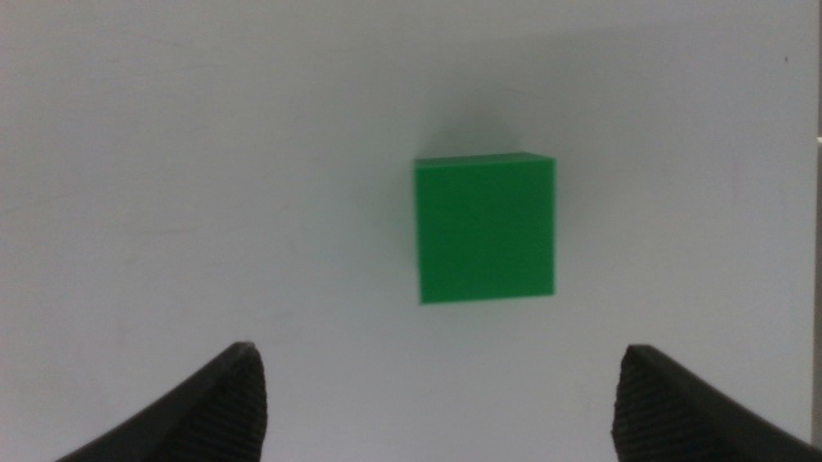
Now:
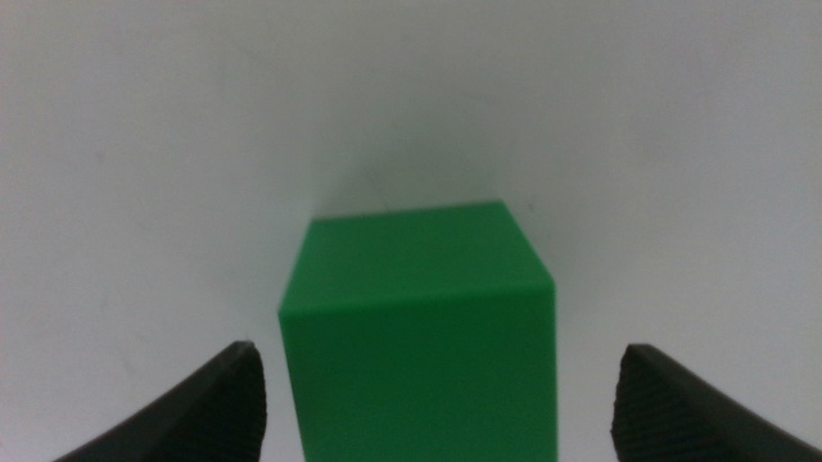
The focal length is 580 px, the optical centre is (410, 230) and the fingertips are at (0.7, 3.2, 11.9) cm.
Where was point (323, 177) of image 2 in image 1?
[421, 135]
